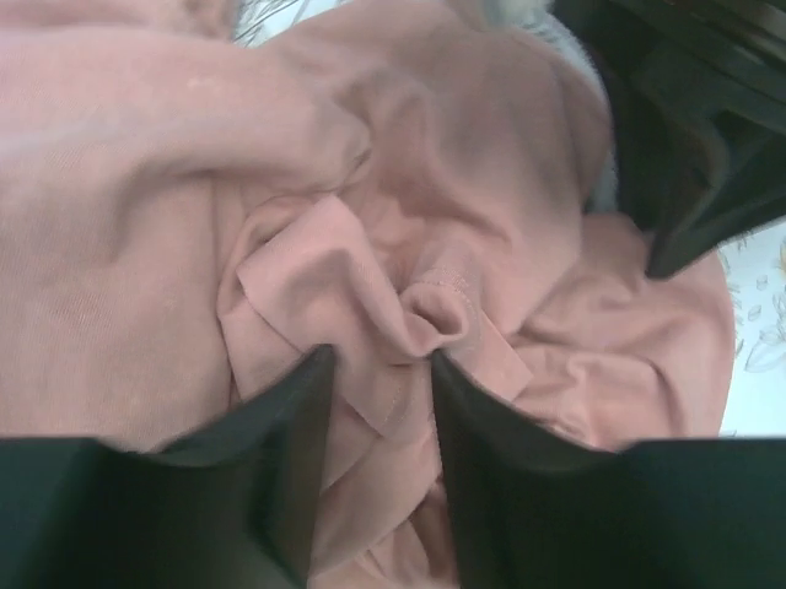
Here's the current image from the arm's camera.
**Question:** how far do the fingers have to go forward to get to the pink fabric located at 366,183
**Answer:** 7 centimeters along the approach axis.

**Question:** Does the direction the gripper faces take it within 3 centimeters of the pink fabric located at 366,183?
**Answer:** Yes.

